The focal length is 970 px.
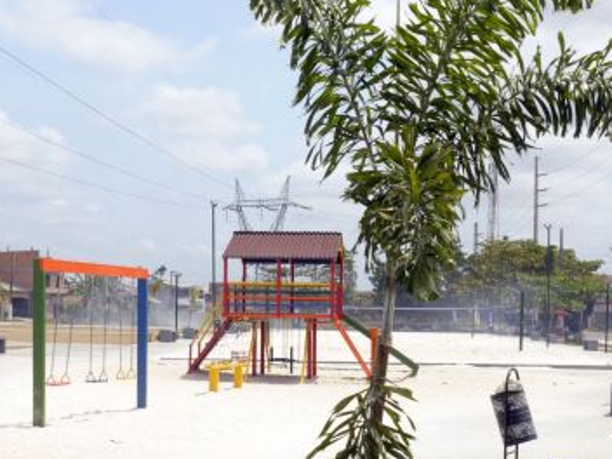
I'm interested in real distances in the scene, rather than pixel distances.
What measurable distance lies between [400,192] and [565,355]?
135ft

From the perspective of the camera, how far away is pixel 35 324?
58.6 ft

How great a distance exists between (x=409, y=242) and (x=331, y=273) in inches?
1008

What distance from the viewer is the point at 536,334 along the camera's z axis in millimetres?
70202

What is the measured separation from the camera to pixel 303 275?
112 ft

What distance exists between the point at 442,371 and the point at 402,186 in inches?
1084

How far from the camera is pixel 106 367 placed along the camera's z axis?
33034mm

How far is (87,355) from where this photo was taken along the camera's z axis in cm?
4009

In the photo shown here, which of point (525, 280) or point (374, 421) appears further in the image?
point (525, 280)

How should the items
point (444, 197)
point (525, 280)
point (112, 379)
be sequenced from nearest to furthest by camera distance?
point (444, 197) < point (112, 379) < point (525, 280)

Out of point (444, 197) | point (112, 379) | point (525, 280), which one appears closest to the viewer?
point (444, 197)

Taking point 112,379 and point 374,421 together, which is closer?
point 374,421

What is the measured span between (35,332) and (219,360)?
16.1 metres

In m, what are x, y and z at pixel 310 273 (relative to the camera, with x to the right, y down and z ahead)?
(0.15, 1.55, 33.35)

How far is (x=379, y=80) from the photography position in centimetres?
533

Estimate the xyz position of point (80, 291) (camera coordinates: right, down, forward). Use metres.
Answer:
(-15.60, 4.32, 67.15)

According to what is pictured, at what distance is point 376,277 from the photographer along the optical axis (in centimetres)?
549

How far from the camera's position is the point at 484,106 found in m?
5.29

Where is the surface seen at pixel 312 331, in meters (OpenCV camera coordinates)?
(0.19, 3.16, 29.79)

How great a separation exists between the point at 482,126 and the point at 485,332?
227ft

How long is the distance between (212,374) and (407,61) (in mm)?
19677

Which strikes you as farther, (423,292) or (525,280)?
(525,280)

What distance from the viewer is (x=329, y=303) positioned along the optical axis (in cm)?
2977
